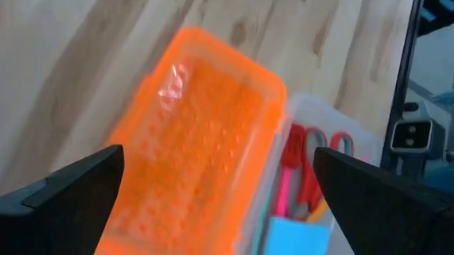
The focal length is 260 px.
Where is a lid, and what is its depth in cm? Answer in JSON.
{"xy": [199, 144], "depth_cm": 26.9}
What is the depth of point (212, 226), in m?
0.258
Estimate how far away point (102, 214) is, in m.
0.087
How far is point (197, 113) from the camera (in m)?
0.273
